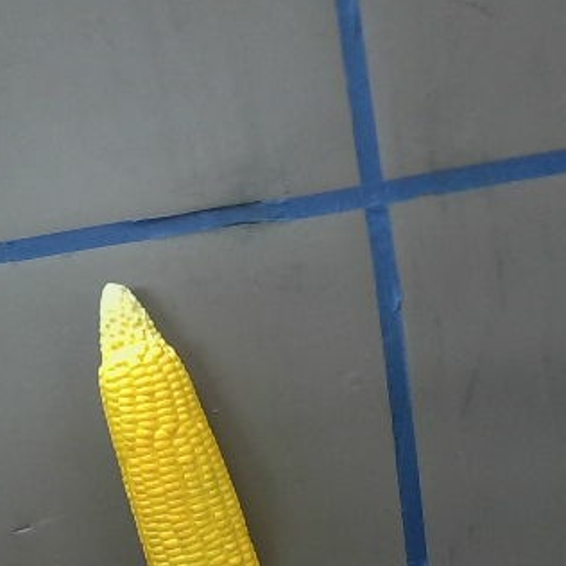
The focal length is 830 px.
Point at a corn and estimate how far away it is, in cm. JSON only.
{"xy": [176, 480], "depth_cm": 36.2}
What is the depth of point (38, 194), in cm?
39.2
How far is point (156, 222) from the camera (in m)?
0.387
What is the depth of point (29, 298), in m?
0.402
